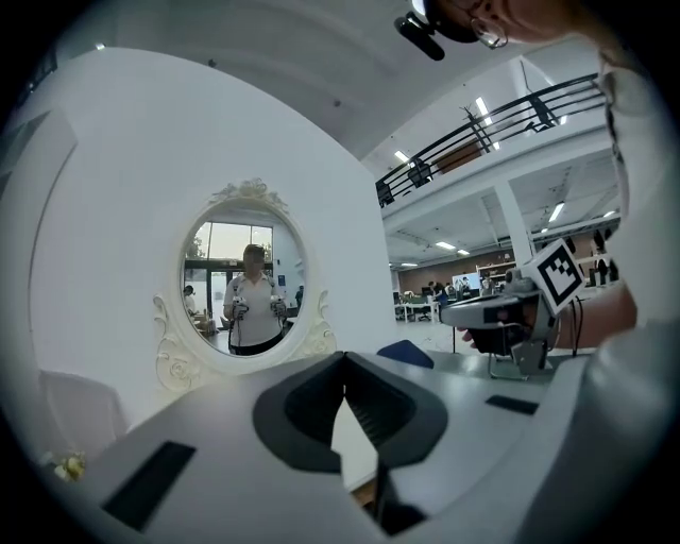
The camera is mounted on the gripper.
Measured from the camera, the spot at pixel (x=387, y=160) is 440.9 centimetres away.
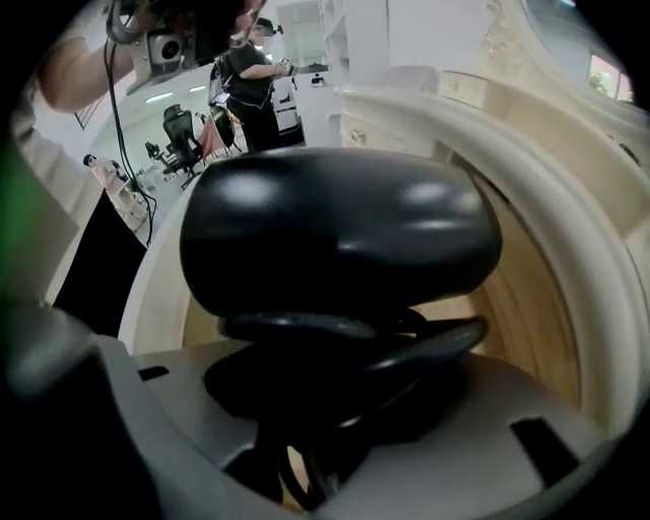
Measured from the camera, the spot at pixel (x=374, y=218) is 4.5 centimetres away.
